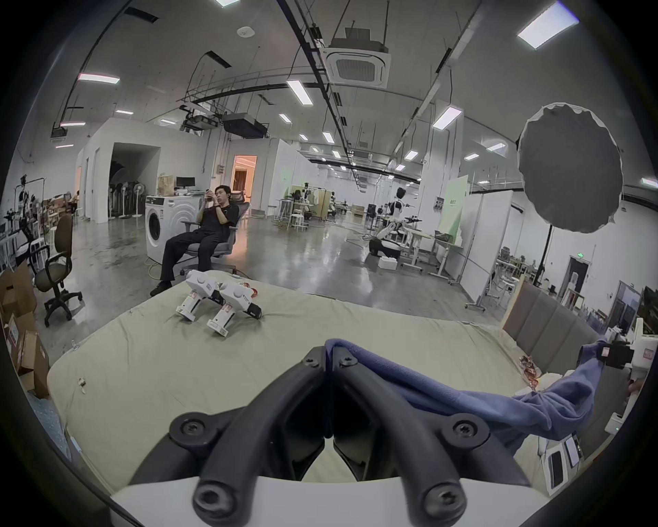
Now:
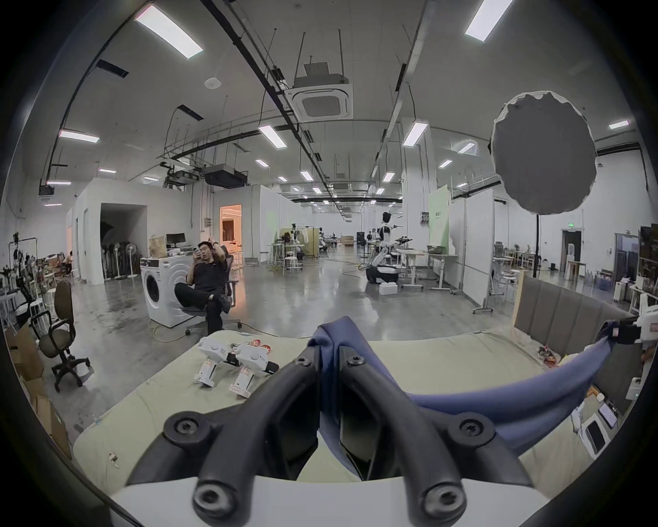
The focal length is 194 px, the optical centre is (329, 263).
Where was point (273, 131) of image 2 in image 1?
[302, 87]
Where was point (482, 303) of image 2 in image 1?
[476, 300]
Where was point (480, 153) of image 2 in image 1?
[508, 155]
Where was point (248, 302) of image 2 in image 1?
[248, 252]
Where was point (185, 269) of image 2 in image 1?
[189, 211]
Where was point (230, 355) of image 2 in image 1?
[216, 292]
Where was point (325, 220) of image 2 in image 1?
[339, 186]
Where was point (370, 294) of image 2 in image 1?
[369, 265]
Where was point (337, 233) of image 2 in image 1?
[348, 201]
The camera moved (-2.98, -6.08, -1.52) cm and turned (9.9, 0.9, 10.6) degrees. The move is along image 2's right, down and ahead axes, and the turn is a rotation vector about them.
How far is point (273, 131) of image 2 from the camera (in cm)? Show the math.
In image 1: (302, 87)
Lens distortion: too large to triangulate
Depth ≈ 354.5 cm
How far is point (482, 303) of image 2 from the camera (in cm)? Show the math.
In image 1: (476, 300)
Lens distortion: too large to triangulate
Depth ≈ 230.1 cm
